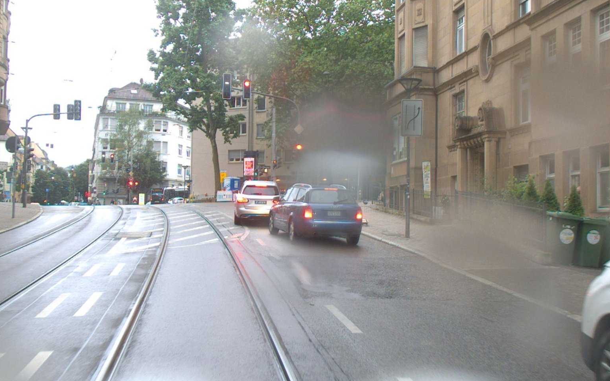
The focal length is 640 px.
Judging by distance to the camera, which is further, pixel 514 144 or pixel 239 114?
pixel 239 114

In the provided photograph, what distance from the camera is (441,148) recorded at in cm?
2762

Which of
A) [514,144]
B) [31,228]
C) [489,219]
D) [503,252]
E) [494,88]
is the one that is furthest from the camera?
[494,88]

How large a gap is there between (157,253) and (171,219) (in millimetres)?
10749

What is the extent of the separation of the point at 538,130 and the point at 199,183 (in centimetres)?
6074

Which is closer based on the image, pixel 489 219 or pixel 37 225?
pixel 489 219

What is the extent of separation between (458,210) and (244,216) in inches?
320

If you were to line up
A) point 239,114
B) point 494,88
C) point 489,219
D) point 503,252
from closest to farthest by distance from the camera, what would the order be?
point 503,252 → point 489,219 → point 494,88 → point 239,114

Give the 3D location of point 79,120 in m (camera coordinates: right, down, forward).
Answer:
(-15.15, -4.49, 42.39)

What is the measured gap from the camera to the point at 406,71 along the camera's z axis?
29.1m

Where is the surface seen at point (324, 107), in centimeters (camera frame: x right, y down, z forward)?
(169, -710, 5719)

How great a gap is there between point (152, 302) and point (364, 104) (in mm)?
48081

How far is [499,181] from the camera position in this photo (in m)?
22.0

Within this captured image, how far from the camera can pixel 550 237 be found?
13802 mm

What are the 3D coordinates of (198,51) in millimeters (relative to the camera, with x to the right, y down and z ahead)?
(-10039, -12488, 59936)

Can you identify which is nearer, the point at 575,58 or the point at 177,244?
the point at 177,244

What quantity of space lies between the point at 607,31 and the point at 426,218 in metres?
9.93

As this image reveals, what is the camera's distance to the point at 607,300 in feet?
15.7

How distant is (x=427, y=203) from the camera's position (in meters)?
27.7

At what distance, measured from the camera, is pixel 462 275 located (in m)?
11.4

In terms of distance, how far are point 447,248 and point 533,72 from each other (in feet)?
20.0

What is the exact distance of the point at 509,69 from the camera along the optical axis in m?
21.8

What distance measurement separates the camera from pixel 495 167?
21.8 meters
